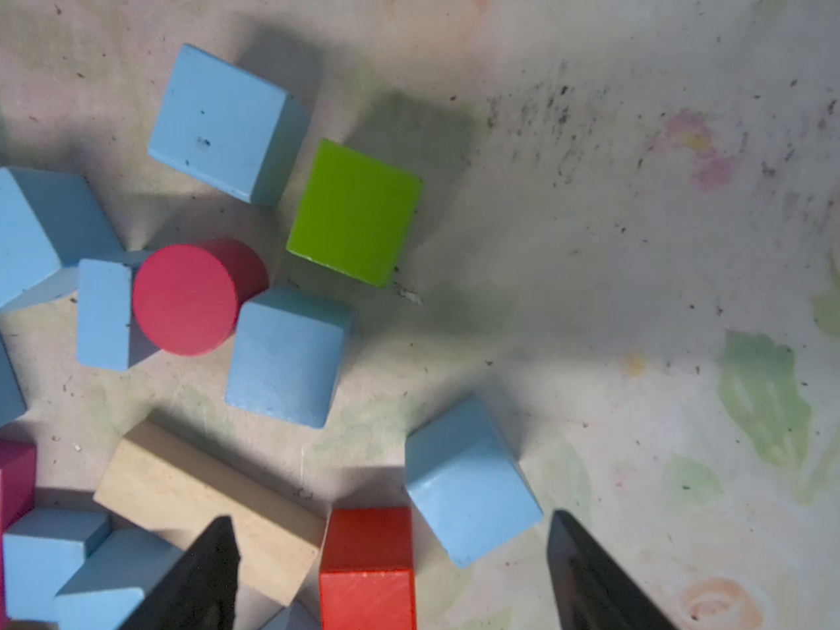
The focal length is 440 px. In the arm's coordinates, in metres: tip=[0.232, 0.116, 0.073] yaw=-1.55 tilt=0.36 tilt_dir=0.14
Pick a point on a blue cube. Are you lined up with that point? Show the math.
Blue cube: pixel (469, 480)
Where the gripper would land: (393, 410)
Error right in the picture ≈ 0.023 m
Error up in the picture ≈ -0.007 m
Picture right, in the arm's axes = (cos(yaw), sin(yaw)) = (cos(-1.55), sin(-1.55)) = (0.021, -1.000)
Picture up, in the arm's axes = (-sin(yaw), cos(yaw)) = (1.000, 0.021)
Move = error right × picture right + error up × picture up = 0.023 × (0.021, -1.000) + (-0.007) × (1.000, 0.021) = (-0.007, -0.023) m
Target = tip + move = (0.232, 0.116) + (-0.007, -0.023) = (0.225, 0.093) m
Distance to move = √((-0.007)² + (-0.023)²) = 0.024 m
Lined up (within 0.02 m)? 0.024 ≥ 0.02, so no
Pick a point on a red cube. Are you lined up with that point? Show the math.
Red cube: pixel (366, 572)
Where the gripper would land: (393, 410)
Error right in the picture ≈ -0.008 m
Error up in the picture ≈ -0.037 m
Picture right, in the arm's axes = (cos(yaw), sin(yaw)) = (cos(-1.55), sin(-1.55)) = (0.021, -1.000)
Picture up, in the arm's axes = (-sin(yaw), cos(yaw)) = (1.000, 0.021)
Move = error right × picture right + error up × picture up = -0.008 × (0.021, -1.000) + (-0.037) × (1.000, 0.021) = (-0.037, 0.007) m
Target = tip + move = (0.232, 0.116) + (-0.037, 0.007) = (0.195, 0.123) m
Distance to move = √((-0.037)² + 0.007²) = 0.038 m
Lined up (within 0.02 m)? 0.038 ≥ 0.02, so no
